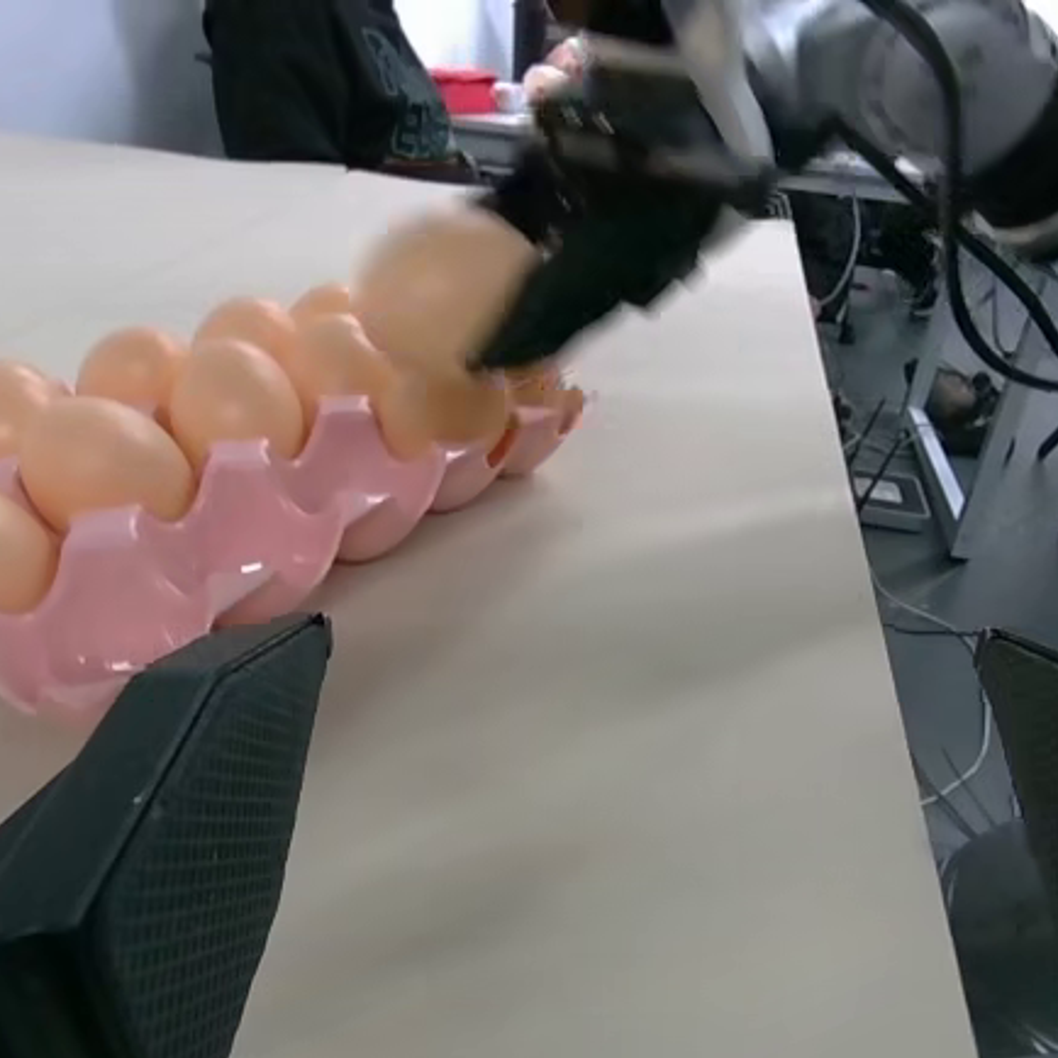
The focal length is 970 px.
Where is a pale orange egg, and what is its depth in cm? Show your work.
Location: (232, 396)
Endpoints: (170, 407), (296, 394)
Apparent size = √((296 − 170)² + (407 − 394)²) = 127 px
Real size ≈ 3.4 cm
Depth = focal length × real size / apparent size = 970 × 3.4 / 127 = 26.0 cm
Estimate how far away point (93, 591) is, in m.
0.22
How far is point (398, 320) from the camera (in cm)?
26.7
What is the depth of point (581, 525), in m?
0.35
